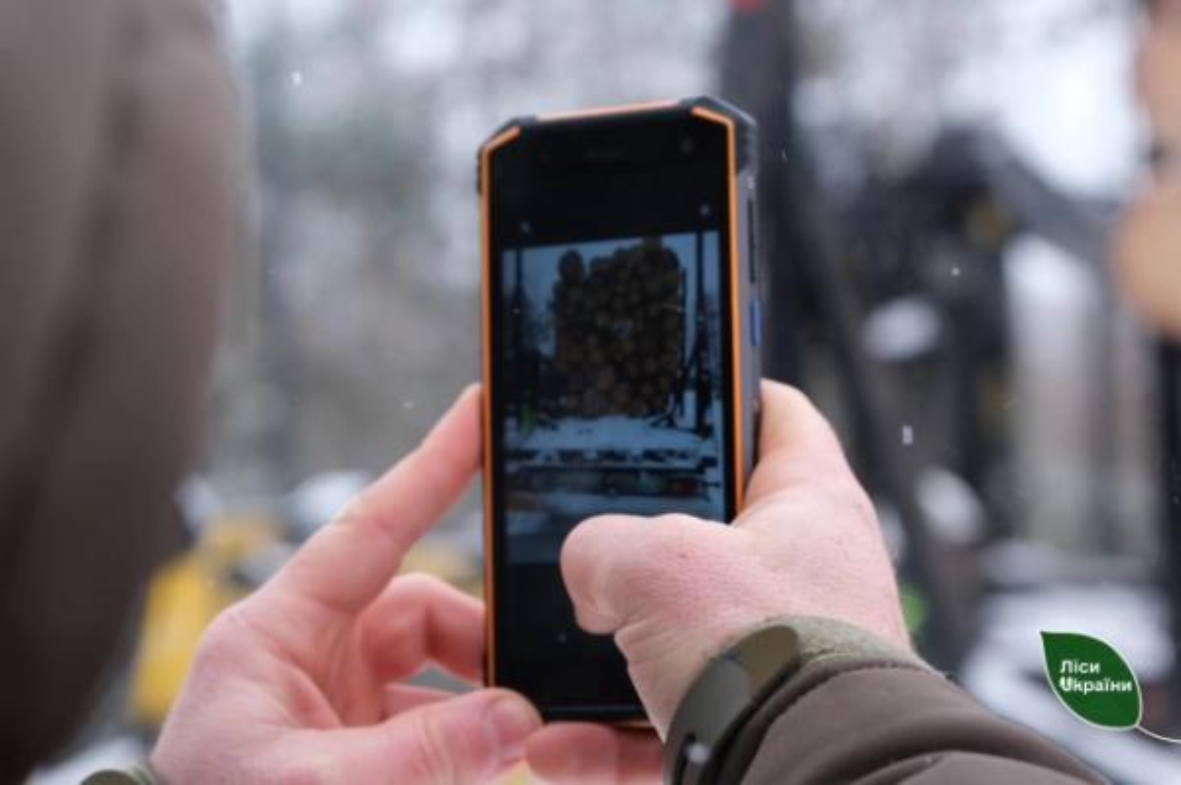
<question>Find the true width of the smartphone @ [609, 359].
[A] 136mm
[B] 69mm</question>
<answer>[B]</answer>
<question>How far into the scene is the smartphone @ [609, 359], counting from the camera?
[A] 441mm
[B] 216mm</question>
<answer>[A]</answer>
